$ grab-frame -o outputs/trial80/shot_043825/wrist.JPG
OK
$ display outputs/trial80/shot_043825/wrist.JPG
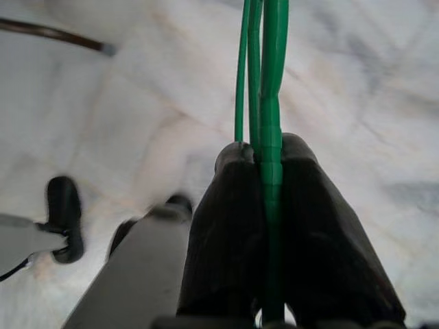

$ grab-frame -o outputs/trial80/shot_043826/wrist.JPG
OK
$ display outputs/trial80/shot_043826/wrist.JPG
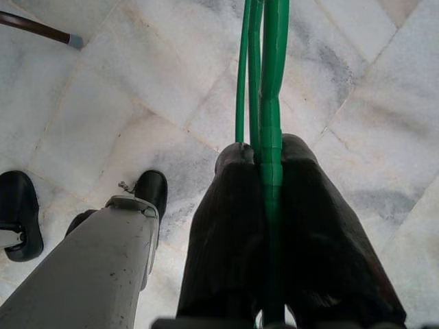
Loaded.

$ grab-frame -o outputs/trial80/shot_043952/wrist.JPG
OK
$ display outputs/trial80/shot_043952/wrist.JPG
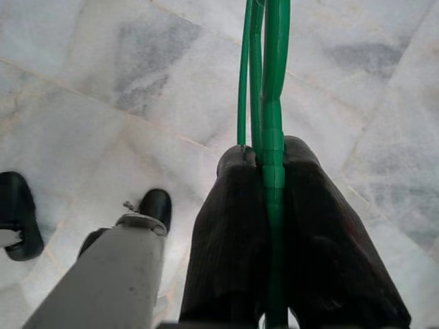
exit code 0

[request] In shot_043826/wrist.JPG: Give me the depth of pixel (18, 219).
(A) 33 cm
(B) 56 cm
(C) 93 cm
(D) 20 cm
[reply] B
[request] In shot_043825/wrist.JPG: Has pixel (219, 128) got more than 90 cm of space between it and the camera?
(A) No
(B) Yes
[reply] A
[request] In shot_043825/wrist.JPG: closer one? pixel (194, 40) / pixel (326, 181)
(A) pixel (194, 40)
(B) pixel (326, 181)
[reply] B
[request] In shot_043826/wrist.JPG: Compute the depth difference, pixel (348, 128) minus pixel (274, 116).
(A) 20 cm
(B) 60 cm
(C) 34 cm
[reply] B
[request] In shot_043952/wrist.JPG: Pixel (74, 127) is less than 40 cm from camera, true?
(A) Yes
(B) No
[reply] B
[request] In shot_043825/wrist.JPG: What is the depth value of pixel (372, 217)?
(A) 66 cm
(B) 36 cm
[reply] A
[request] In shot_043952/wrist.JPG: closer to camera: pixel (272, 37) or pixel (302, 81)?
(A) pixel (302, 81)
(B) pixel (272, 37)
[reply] B
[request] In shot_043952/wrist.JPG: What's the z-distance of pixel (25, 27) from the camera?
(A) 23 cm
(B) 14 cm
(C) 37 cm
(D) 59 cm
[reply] D
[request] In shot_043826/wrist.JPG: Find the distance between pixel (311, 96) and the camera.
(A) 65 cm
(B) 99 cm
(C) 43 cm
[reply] A
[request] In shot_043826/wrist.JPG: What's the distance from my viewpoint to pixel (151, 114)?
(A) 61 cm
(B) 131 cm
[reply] A
